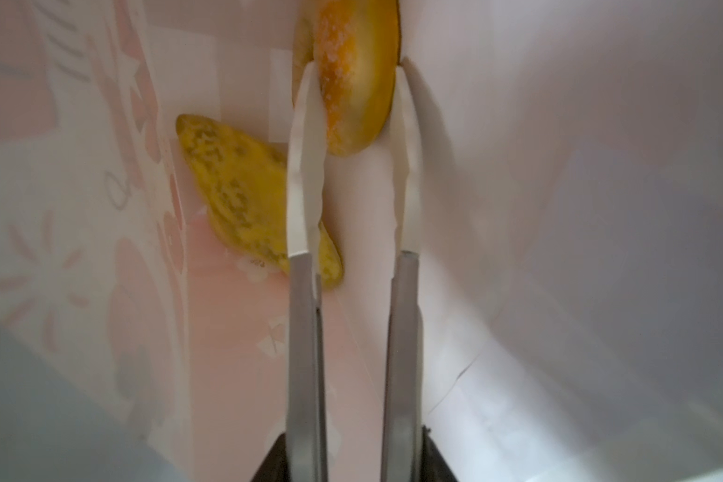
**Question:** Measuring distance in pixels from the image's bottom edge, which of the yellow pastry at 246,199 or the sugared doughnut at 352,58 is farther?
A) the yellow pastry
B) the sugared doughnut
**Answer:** B) the sugared doughnut

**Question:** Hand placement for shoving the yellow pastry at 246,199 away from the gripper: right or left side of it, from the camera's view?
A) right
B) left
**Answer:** A) right

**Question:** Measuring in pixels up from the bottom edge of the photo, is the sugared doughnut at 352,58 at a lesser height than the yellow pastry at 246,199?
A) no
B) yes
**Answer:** A) no

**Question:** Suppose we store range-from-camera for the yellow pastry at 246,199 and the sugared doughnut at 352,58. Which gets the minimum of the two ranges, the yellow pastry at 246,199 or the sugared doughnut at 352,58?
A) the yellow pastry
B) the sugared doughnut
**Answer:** B) the sugared doughnut

